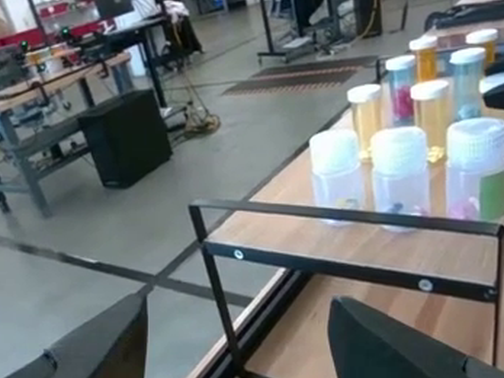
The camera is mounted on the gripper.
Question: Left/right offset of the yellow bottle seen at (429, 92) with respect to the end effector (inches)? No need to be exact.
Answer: 6 right

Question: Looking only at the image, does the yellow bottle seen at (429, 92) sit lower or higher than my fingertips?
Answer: higher

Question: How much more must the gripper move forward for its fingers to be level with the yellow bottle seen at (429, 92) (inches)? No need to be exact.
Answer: 11

